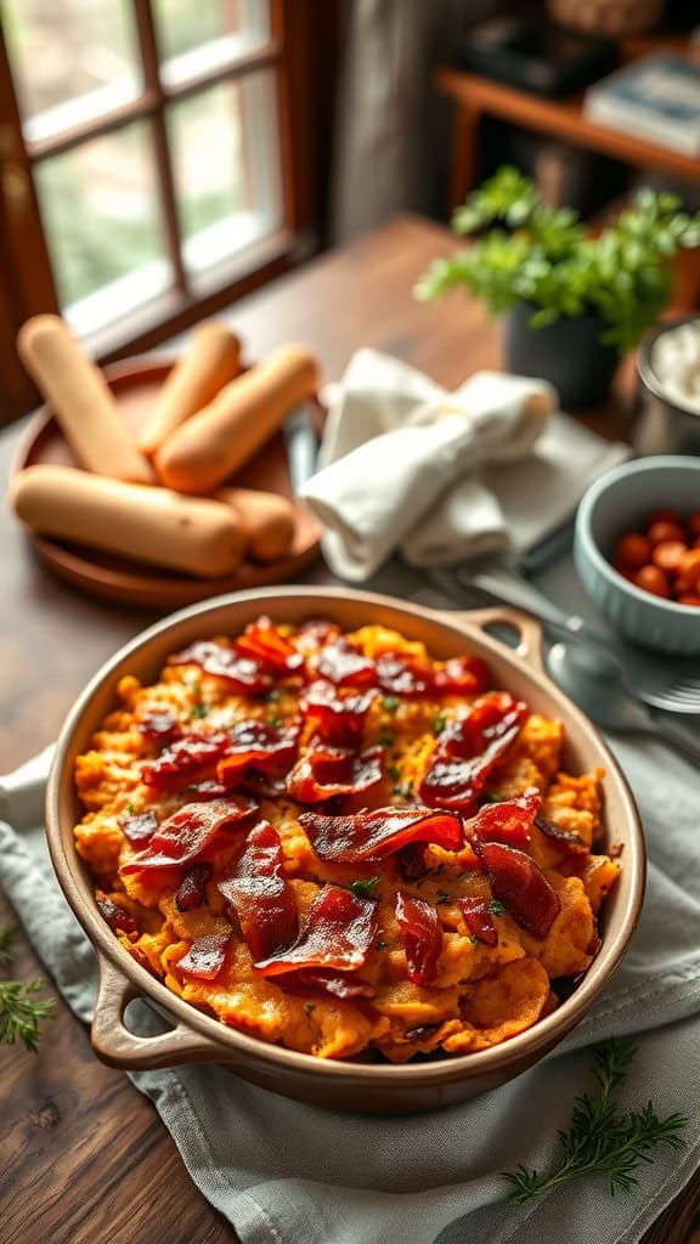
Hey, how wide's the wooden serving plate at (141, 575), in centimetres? 18.1 centimetres.
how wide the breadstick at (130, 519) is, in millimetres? 39 millimetres.
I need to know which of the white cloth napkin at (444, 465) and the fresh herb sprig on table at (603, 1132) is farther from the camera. The white cloth napkin.
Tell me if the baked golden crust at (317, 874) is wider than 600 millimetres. No.
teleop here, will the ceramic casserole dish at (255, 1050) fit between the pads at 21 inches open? Yes.
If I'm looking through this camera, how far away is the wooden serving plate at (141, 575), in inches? 38.4 inches.
